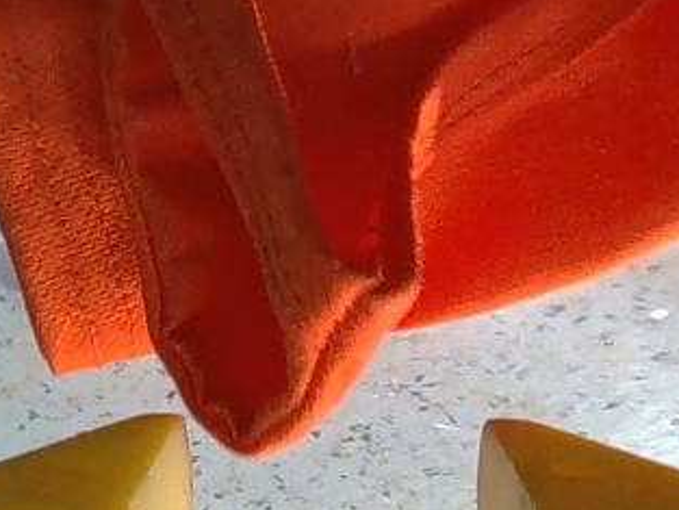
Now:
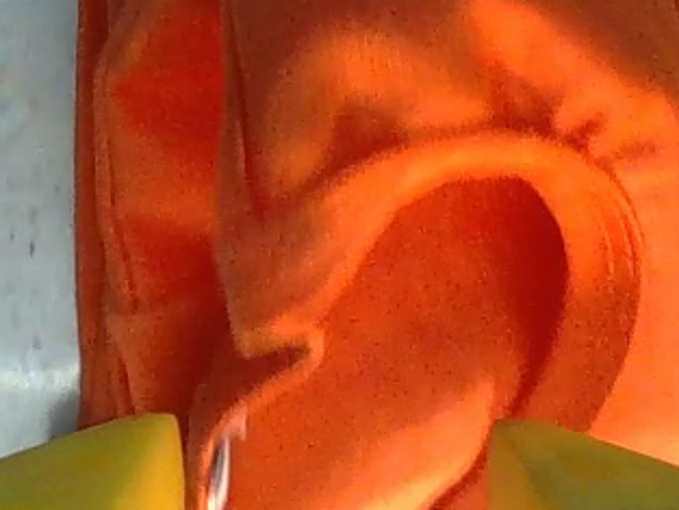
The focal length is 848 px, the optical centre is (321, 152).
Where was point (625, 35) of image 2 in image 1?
moved
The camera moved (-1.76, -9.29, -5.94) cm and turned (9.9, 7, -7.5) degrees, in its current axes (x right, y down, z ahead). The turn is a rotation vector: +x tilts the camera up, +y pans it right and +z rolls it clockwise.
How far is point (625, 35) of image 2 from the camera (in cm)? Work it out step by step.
Same point in image 1: it moved, so can't triangulate
Depth ≈ 13.1 cm
